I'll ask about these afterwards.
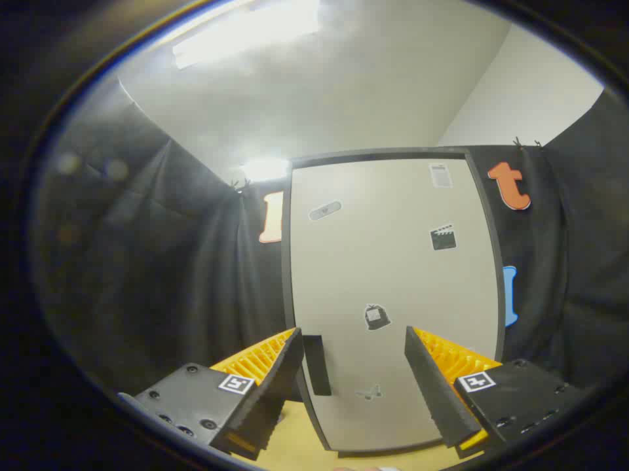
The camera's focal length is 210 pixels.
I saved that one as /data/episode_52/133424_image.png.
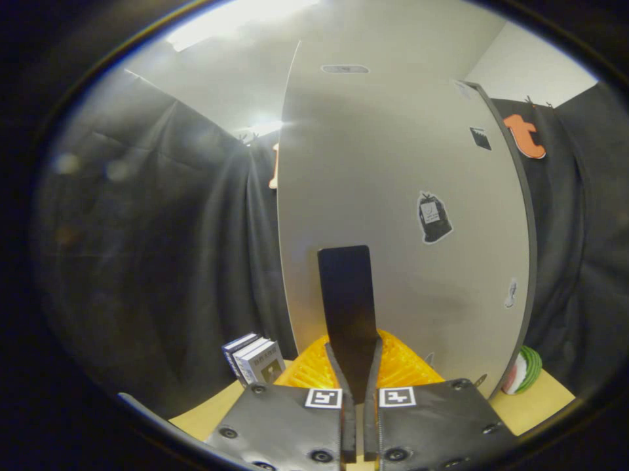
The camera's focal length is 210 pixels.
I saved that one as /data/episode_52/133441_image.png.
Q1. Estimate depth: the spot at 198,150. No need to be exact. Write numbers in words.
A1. six hundred sixty-five millimetres

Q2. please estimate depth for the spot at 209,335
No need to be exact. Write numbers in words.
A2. six hundred fifty-one millimetres

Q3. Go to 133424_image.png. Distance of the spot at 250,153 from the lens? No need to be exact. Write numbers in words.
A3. two thousand twenty-seven millimetres

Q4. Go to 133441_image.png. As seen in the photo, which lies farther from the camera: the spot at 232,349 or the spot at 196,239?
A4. the spot at 196,239

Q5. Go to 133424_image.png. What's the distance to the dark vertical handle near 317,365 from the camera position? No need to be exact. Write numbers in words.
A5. two hundred sixty millimetres

